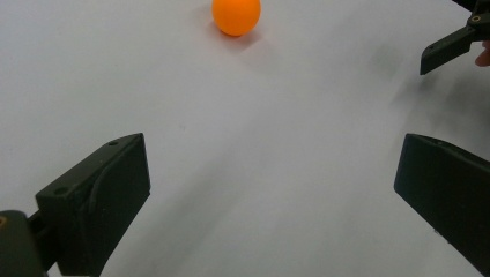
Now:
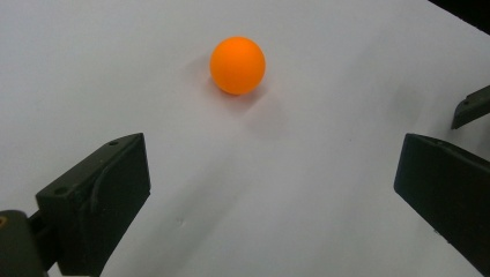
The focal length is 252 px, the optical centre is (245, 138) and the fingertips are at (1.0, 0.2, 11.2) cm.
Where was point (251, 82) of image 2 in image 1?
[249, 22]
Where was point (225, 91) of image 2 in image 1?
[225, 33]
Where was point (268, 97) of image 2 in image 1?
[264, 42]
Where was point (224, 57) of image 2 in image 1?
[225, 1]
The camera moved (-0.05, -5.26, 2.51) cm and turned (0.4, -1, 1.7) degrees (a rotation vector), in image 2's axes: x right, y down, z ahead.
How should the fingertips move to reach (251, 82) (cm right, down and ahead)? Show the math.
In image 1: (249, 22)
Lens distortion: small
With the camera's turn undone = (249, 22) rotated by (-0.4, 1, -1.7) degrees = (250, 24)
Parallax in y = 24 - 82 = -58 px
Pixels from centre = 24 - 138 = -114 px
Depth = (focal length * move down - pixels from centre * move ahead) / parallax = (252 * (-5.26) - (-114) * 2.51) / (-58) = (-1325.52 - (-286.14)) / (-58) = -1039.38 / (-58) = 17.9 cm
Right of the camera = (x - centre x) * depth / focal length = (251 - 245) * 17.9 / 252 = 0.4 cm
Down from the camera = (y - centre y) * depth / focal length = (82 - 138) * 17.9 / 252 = -4.0 cm
From the fingertips = (right, down, depth) - fingertips = (0.4, -4.0, 17.9) - (1.0, 0.2, 11.2) = (-0.6, -4.2, 6.7) cm
Would closing now pinch that exact spot? no
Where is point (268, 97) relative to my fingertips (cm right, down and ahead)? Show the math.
In image 1: (264, 42)
Lens distortion: small
With the camera's turn undone = (264, 42) rotated by (-0.4, 1, -1.7) degrees = (266, 43)
Parallax in y = 43 - 97 = -54 px
Pixels from centre = 43 - 138 = -95 px
Depth = (focal length * move down - pixels from centre * move ahead) / parallax = (252 * (-5.26) - (-95) * 2.51) / (-54) = (-1325.52 - (-238.45)) / (-54) = -1087.07 / (-54) = 20.1 cm
Right of the camera = (x - centre x) * depth / focal length = (268 - 245) * 20.1 / 252 = 1.8 cm
Down from the camera = (y - centre y) * depth / focal length = (97 - 138) * 20.1 / 252 = -3.3 cm
From the fingertips = (right, down, depth) - fingertips = (1.8, -3.3, 20.1) - (1.0, 0.2, 11.2) = (0.8, -3.5, 8.9) cm
Would closing now pinch that exact spot? no
